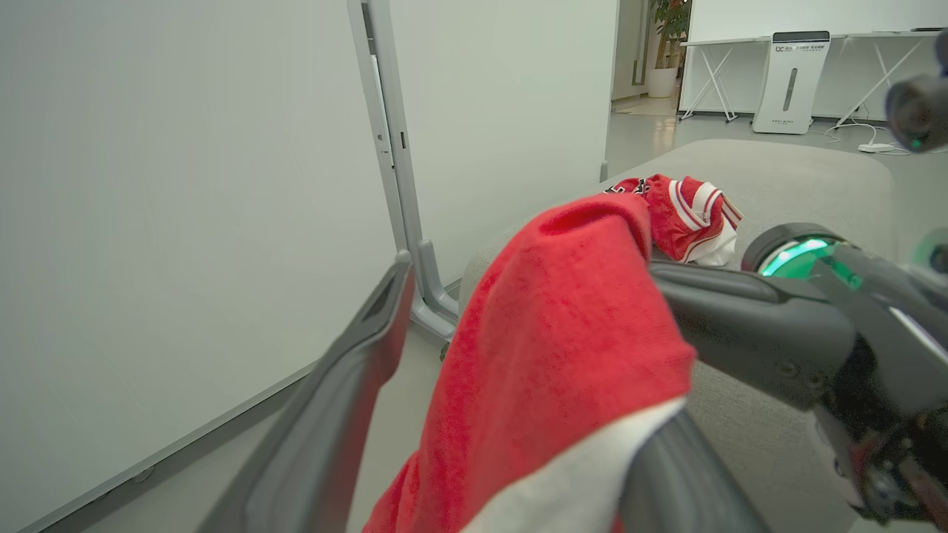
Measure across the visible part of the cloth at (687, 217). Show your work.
Real span: about 14.5 cm
Edges: (649, 177), (729, 260)
Span in pixels = sqrt((729 - 649)^2 + (260 - 177)^2) = 115 px
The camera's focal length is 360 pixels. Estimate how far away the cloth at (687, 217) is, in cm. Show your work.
Depth = focal length * real span / span in pixels = 360 * 14.5 / 115 = 45.4 cm
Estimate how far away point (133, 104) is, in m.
0.471
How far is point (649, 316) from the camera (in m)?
0.067
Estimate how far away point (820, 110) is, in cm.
293.8
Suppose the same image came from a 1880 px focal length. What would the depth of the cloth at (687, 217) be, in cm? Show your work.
Depth = focal length * real span / span in pixels = 1880 * 14.5 / 115 = 237.0 cm
